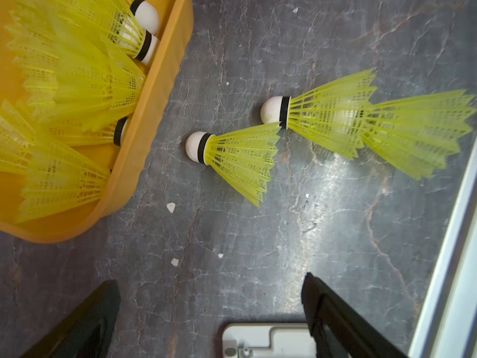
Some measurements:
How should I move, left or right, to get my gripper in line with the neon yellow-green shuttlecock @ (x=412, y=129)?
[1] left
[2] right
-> [2]
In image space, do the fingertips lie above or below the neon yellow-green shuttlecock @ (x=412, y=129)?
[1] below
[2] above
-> [1]
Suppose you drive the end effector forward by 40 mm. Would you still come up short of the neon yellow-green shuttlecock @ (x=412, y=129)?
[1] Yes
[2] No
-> [1]
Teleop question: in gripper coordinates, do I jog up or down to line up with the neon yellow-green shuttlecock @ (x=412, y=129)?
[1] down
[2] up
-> [2]
